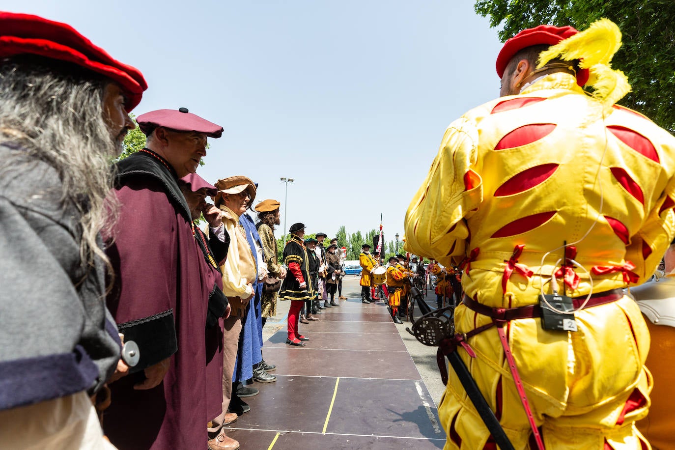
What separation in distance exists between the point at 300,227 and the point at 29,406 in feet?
22.4

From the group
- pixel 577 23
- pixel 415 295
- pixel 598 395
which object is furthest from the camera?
pixel 577 23

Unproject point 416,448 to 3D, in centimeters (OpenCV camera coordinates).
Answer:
(59, 168, 293)

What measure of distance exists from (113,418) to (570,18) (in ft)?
34.3

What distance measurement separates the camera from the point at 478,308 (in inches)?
59.9

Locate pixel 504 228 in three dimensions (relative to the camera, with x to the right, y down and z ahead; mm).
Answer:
(635, 14, 1479)

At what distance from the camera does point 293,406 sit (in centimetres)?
376

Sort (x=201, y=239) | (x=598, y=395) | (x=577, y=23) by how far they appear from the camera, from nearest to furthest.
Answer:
(x=598, y=395) < (x=201, y=239) < (x=577, y=23)

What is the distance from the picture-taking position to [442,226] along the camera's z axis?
59.5 inches

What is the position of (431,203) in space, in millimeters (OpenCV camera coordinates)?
(377, -86, 1559)

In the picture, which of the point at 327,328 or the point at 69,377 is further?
the point at 327,328

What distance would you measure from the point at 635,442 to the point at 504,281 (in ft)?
2.41

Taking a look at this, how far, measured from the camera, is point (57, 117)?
37.0 inches

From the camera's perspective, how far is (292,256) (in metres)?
6.56

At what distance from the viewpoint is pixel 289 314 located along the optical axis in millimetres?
6434

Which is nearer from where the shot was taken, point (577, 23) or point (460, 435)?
point (460, 435)

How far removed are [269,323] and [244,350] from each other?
181 inches

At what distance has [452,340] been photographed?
5.35 feet

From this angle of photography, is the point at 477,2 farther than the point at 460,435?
Yes

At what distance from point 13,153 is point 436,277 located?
13.1 metres

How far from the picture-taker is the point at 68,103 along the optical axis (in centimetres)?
97

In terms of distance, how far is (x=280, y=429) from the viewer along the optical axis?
3260mm

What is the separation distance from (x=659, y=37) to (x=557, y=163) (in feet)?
25.9
